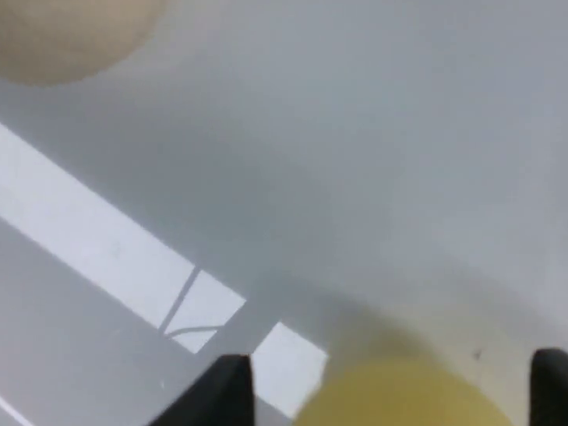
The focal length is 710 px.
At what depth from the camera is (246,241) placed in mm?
186

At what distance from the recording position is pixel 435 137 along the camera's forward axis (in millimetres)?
165

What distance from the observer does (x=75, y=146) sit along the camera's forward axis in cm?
19.7

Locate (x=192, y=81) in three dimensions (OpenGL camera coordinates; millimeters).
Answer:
(-23, 33, -182)

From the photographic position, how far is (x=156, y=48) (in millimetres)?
184

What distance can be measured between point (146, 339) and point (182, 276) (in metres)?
0.022

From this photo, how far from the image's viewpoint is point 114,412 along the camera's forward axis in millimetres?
210

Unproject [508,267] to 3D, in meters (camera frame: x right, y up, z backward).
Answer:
(0.054, -0.013, -0.165)

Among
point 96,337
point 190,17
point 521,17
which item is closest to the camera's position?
point 521,17

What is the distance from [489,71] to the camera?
0.158 m

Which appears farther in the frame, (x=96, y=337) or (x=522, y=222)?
(x=96, y=337)

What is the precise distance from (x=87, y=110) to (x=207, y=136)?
0.113 ft

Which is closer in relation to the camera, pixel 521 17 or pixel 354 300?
pixel 521 17

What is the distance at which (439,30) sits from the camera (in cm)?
16.1

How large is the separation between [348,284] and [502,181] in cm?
4.7

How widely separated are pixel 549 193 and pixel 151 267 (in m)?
0.106

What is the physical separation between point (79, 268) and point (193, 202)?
0.041m

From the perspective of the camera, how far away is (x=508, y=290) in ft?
0.544

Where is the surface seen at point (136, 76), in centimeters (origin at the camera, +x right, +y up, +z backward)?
(-3.7, 3.5, -18.7)

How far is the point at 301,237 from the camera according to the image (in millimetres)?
181

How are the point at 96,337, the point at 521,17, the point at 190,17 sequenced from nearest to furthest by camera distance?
the point at 521,17
the point at 190,17
the point at 96,337

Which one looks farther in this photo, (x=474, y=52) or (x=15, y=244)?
(x=15, y=244)

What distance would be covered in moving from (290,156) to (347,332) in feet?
0.157
